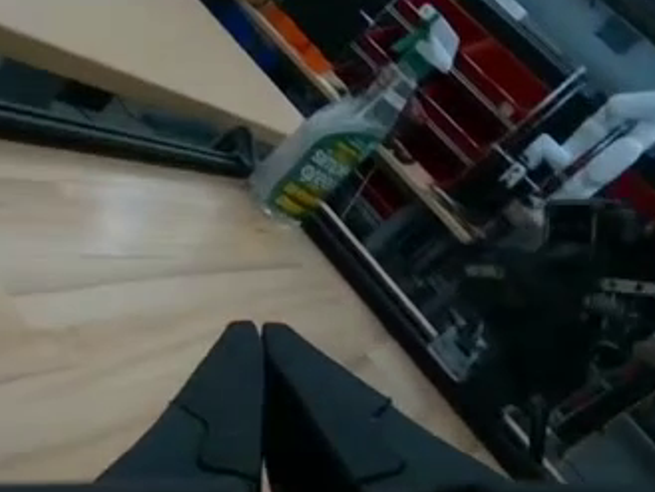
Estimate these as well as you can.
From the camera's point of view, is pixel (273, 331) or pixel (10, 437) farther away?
pixel (10, 437)

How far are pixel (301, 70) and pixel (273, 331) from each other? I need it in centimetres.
318.1

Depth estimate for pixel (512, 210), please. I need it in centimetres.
298.0

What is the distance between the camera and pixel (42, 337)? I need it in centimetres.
31.8

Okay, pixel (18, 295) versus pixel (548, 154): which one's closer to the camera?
pixel (18, 295)

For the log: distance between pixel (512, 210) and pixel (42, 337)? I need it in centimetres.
282.8

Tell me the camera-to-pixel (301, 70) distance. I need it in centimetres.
315.9

